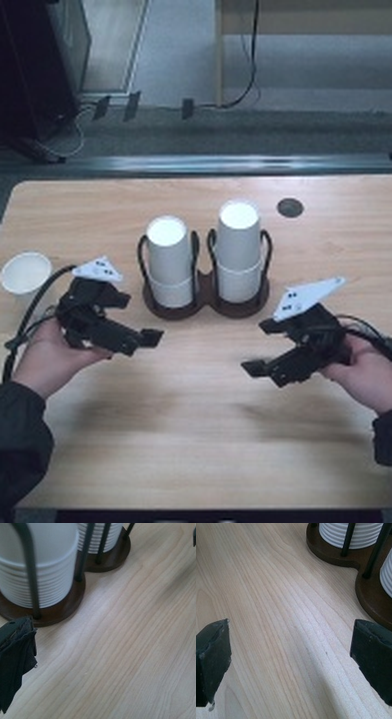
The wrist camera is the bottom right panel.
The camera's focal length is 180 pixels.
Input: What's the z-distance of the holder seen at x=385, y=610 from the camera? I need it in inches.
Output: 6.7 inches.
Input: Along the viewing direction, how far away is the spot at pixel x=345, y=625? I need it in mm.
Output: 178 millimetres.
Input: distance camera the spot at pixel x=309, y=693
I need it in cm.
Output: 15.0 centimetres.
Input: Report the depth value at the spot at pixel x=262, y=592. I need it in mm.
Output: 203 millimetres.
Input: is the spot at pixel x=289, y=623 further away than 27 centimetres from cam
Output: Nope.
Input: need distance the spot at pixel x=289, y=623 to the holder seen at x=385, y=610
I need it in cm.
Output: 9.0 centimetres.
